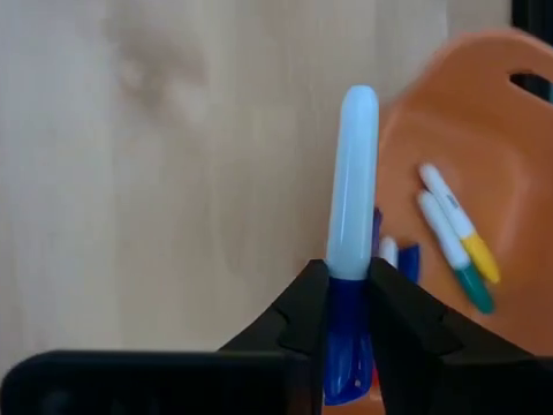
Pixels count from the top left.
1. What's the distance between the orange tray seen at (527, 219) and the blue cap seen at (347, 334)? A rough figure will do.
190 millimetres
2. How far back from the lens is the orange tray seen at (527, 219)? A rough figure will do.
220 millimetres
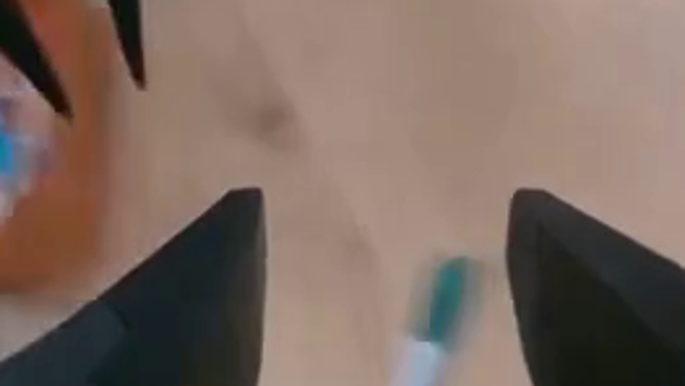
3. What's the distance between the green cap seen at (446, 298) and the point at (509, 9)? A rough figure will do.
139 millimetres
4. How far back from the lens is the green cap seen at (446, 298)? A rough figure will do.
372 millimetres
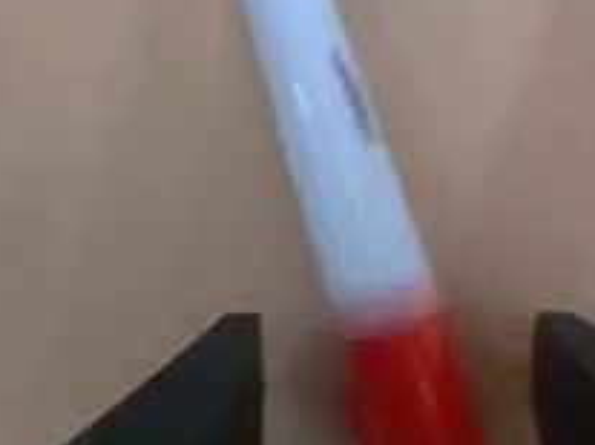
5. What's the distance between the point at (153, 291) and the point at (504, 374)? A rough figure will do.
42 millimetres
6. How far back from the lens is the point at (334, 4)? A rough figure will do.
110 millimetres
